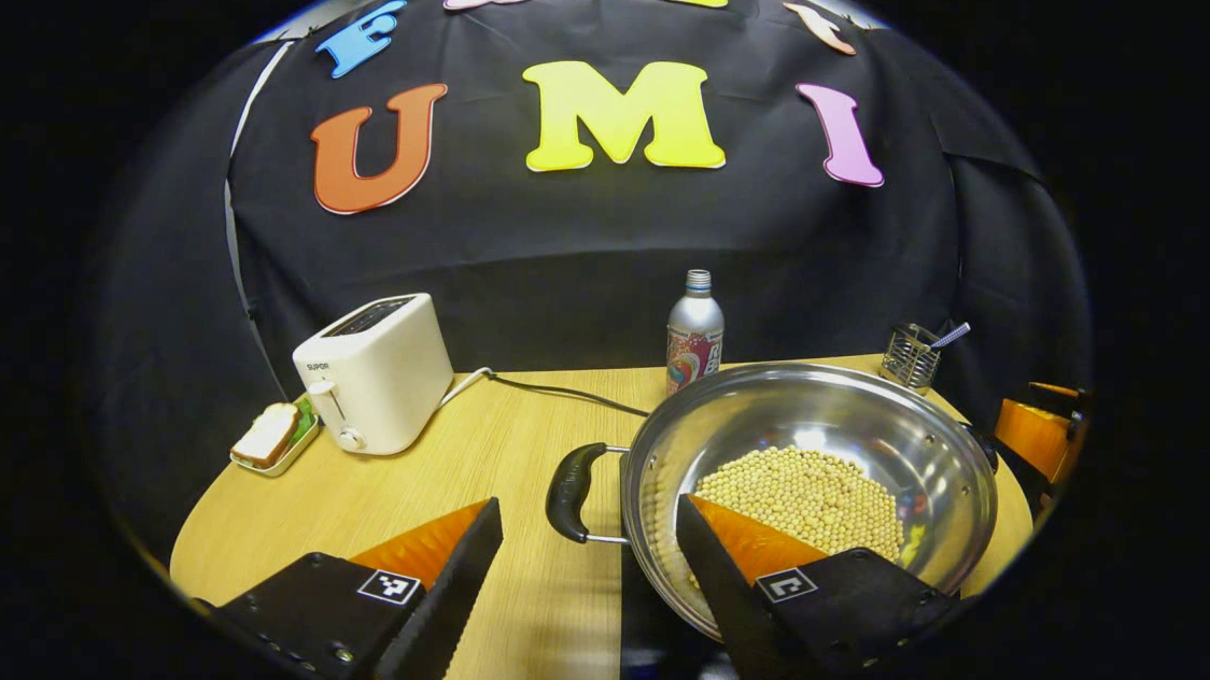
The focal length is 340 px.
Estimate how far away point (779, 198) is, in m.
0.500
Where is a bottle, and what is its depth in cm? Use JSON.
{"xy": [695, 315], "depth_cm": 35.7}
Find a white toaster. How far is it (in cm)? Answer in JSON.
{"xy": [375, 369], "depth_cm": 29.5}
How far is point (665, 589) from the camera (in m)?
0.109
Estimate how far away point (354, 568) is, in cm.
6.3
